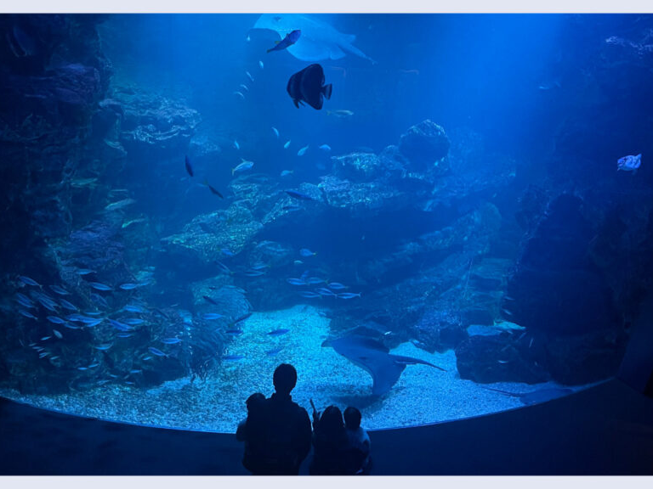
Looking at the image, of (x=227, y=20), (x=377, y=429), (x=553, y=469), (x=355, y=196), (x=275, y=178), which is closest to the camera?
(x=553, y=469)

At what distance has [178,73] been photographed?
16513 millimetres

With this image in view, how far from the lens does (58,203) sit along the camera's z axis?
5.78 meters

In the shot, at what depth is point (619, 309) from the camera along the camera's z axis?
5413 millimetres

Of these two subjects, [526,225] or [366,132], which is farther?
[366,132]

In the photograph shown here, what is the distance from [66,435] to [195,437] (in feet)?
3.36

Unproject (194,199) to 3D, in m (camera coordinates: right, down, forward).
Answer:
(-4.61, -1.59, 13.31)

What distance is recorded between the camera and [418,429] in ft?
11.8

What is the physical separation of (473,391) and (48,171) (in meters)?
6.99

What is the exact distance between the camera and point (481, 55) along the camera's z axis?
54.7 ft

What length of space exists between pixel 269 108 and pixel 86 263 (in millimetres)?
11048

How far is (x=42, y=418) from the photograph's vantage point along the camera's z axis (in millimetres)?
3229

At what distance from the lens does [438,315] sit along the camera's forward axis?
8.75m

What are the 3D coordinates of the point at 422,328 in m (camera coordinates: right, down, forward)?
(1.97, 1.76, 8.35)

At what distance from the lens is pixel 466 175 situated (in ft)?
44.7

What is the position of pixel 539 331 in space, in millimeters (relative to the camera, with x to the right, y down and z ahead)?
(3131, 1289, 6056)

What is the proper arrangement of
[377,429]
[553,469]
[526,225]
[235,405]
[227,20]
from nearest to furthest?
[553,469], [377,429], [235,405], [526,225], [227,20]

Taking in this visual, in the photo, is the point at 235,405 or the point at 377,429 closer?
the point at 377,429

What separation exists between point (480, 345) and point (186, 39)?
671 inches

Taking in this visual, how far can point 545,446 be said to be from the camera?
3.05 m

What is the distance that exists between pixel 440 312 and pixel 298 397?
4.32 meters

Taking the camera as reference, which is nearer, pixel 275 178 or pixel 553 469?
pixel 553 469

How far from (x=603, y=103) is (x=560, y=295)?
10.7 feet
